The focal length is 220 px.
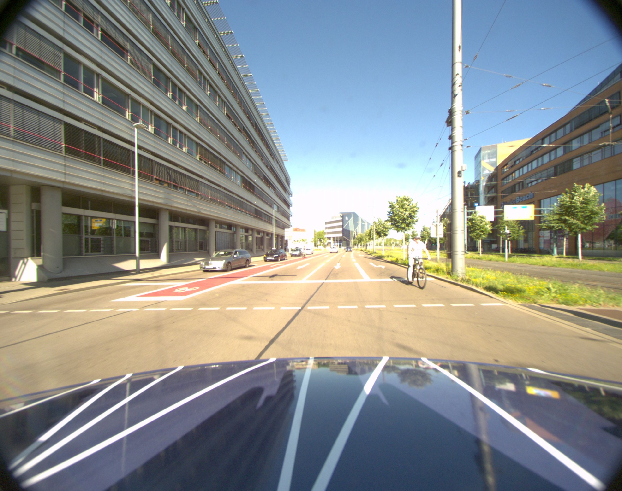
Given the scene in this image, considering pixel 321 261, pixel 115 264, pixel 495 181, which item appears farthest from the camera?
pixel 495 181

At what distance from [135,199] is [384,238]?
2715 cm

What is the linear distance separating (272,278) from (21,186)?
37.1 ft

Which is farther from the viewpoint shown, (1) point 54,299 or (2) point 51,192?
(2) point 51,192

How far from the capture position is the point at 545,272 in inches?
540

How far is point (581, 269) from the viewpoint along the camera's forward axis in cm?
1481

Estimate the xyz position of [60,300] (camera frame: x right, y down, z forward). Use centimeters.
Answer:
(-876, 182, 759)

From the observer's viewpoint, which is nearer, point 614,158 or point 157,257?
point 157,257

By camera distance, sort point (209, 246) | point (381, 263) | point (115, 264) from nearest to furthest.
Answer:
point (115, 264) < point (381, 263) < point (209, 246)

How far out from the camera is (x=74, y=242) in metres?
11.3

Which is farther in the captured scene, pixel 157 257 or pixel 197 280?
pixel 157 257

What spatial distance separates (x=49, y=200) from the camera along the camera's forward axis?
32.0ft

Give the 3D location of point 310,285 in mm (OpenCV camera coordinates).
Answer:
(-90, 1589, 9179)

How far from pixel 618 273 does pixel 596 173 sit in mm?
32882

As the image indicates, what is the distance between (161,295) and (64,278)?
6485 mm

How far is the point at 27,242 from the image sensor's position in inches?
379

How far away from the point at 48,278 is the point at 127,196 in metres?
5.27

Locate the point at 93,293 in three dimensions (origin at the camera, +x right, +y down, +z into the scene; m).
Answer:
(-8.69, 1.80, 8.69)

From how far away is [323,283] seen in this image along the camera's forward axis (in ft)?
32.6

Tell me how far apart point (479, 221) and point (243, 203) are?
30790 mm

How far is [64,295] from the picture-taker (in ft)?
26.2

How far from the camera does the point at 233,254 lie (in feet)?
51.7

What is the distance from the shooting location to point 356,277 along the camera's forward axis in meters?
11.6
